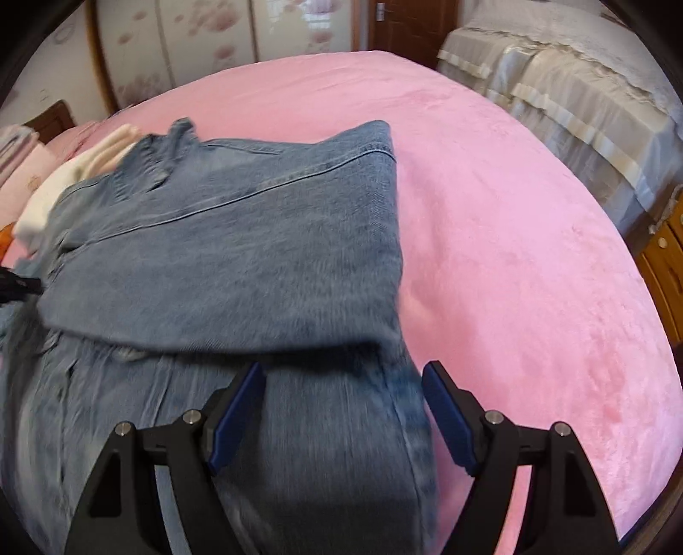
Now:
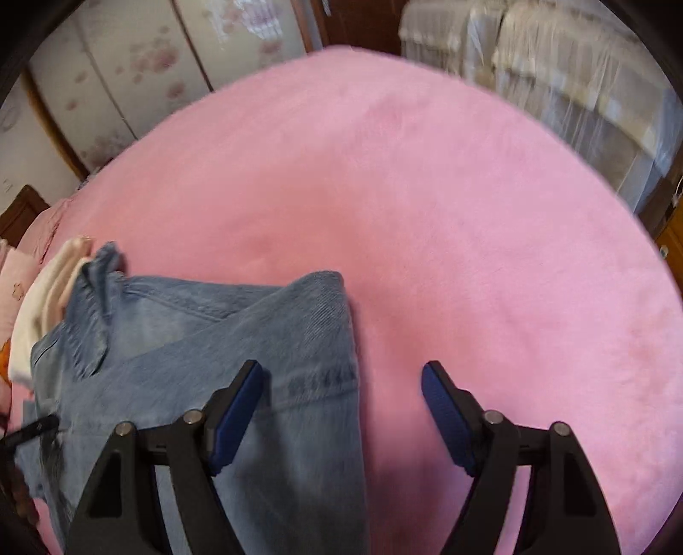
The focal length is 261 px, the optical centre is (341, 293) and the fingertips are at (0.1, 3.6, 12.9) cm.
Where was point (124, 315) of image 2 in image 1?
[196, 156]
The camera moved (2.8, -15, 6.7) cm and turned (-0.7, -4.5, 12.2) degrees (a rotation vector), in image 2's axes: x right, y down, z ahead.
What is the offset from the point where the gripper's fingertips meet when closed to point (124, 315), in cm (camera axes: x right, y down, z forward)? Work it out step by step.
In image 1: (196, 156)
Lens distortion: too large to triangulate
Depth by eye ≈ 19.5 cm
Right of the camera ≈ -22.1 cm
Down from the camera ≈ 2.2 cm
From the fingertips = (right, down, depth) − fingertips = (-22.1, 2.2, 19.5) − (0.1, 3.6, 12.9) = (-22.2, -1.4, 6.6) cm
Between the fingers? no
